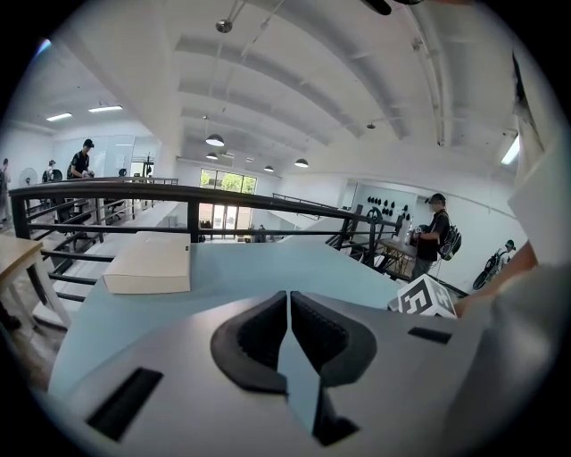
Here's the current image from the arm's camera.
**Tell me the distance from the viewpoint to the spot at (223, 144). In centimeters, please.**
319.5

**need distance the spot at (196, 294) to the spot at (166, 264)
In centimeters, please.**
12.0

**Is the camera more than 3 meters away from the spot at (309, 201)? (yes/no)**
yes

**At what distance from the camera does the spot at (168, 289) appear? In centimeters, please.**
26.6

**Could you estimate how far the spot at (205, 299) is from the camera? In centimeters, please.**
30.2

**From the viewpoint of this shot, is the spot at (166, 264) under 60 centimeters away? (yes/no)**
yes

